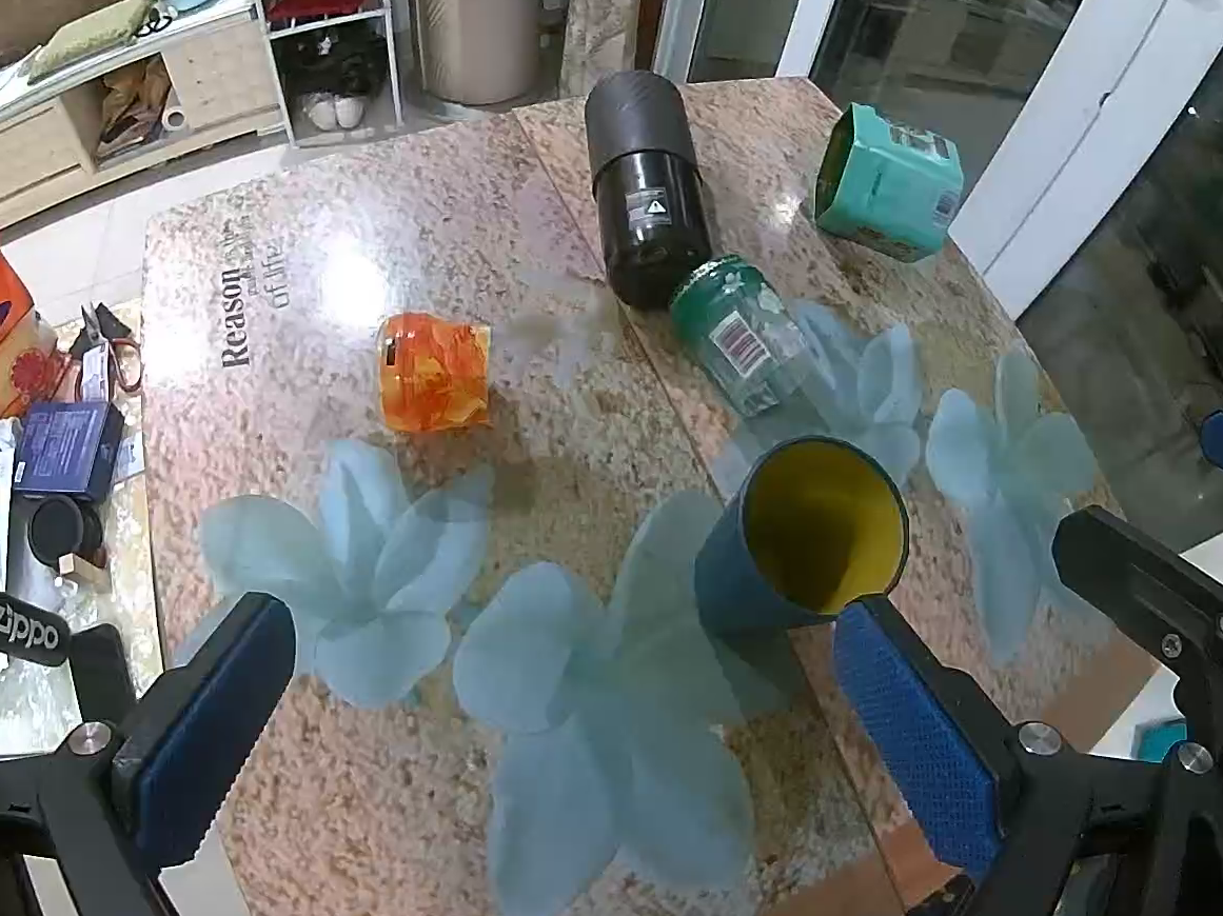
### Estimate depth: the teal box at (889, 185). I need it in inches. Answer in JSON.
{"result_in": 15.6}

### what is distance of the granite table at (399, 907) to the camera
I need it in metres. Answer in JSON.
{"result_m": 0.242}

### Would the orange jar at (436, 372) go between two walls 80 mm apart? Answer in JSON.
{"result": true}

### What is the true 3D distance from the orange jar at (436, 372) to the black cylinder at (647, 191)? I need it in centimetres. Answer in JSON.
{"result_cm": 17.2}

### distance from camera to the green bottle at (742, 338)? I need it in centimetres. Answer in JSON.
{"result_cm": 34.6}

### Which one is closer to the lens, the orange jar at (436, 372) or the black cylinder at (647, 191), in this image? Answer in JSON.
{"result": "orange jar"}

